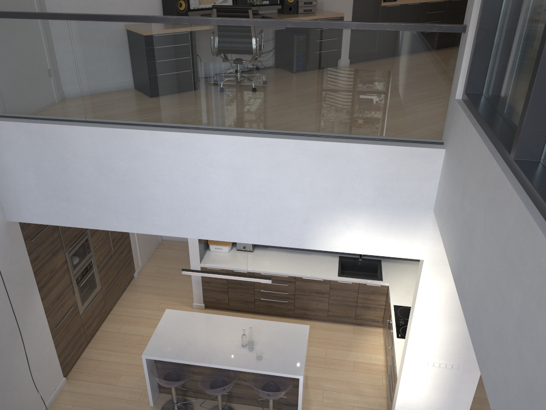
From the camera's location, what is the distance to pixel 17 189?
14.8 ft

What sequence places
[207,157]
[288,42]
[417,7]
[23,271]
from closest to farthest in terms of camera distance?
[288,42]
[207,157]
[23,271]
[417,7]

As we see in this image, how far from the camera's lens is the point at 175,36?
3.70 m

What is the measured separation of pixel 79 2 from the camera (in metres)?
5.23

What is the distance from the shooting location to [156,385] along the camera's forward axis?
19.0ft

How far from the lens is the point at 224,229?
4.37 meters

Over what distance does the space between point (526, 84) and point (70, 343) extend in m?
5.85

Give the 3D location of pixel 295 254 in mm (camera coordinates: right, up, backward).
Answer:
(334, -752, -7137)

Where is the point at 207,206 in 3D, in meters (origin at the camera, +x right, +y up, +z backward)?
(-0.60, -0.02, -4.28)

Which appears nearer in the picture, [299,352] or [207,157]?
[207,157]

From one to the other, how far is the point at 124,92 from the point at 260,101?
1167mm

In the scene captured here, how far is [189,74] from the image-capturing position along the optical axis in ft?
12.6

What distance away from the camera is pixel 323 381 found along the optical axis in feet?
20.0

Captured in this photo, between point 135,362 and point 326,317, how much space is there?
2.78m

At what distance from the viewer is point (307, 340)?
5.59 meters

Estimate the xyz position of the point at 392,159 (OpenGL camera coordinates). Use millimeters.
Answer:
(962, 362, -3799)

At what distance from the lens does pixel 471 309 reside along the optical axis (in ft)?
8.81

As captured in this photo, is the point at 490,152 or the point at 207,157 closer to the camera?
the point at 490,152

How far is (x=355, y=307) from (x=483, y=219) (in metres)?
4.46

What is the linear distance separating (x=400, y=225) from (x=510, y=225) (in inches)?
73.7

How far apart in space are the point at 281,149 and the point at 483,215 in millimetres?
1768

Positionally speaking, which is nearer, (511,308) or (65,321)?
(511,308)

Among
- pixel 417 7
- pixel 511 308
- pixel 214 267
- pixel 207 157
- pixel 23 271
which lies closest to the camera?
pixel 511 308
